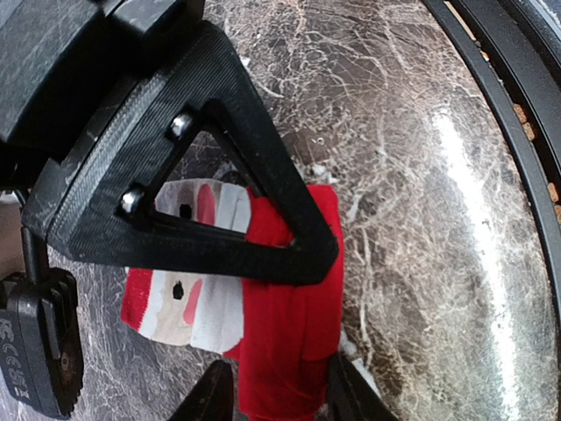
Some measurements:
The alignment correction needed for the red fabric sock at (x=289, y=342) in the end effector's frame is 0.3 centimeters to the right and 0.9 centimeters up.
The forward distance from the fingertips along the gripper's pointing direction to the black edge rail at (x=505, y=31) is 5.9 centimeters.
The TCP, moving up or down in the tool frame to center on the black edge rail at (x=505, y=31), needs to go 12.7 centimeters up.
Measured along the approach axis, the fingertips are short of the red fabric sock at (x=289, y=342) by 0.6 centimeters.
Horizontally, the black edge rail at (x=505, y=31) is offset from the gripper to the right.
